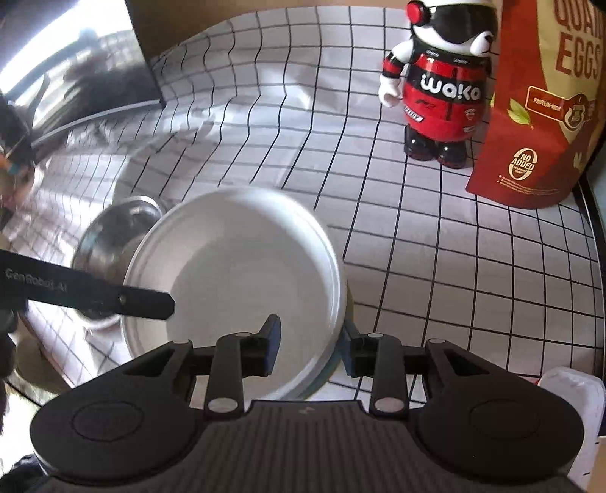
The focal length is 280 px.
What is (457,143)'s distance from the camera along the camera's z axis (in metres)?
0.303

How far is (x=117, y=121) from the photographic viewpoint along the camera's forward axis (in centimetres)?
49.6

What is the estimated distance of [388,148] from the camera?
35.8 cm

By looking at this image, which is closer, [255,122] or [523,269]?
[523,269]

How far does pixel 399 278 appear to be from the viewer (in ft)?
0.895

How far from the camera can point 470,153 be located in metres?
0.335

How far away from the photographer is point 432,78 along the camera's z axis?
8.92 inches

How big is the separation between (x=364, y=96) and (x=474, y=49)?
0.654ft

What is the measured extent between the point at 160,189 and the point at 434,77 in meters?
0.398

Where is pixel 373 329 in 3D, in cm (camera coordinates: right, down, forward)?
(6.3, 6.9, 25.4)

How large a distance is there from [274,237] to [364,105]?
299 millimetres

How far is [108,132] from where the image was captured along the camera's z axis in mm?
490

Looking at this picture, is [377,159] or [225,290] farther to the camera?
[377,159]

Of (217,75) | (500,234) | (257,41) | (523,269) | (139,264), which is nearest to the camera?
(139,264)

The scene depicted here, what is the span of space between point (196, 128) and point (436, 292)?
0.442 m

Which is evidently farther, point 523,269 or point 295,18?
point 295,18

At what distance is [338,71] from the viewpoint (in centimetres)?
35.2

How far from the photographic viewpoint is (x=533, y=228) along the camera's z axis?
26.7cm

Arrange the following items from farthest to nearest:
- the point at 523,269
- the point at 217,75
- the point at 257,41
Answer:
the point at 217,75 > the point at 257,41 > the point at 523,269

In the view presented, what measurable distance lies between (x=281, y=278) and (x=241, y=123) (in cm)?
33.1

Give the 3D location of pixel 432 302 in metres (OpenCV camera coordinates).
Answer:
(0.123, 0.045, 0.255)

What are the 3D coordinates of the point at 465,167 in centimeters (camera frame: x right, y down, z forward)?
(21.3, -11.7, 32.4)

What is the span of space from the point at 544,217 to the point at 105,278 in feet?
1.951
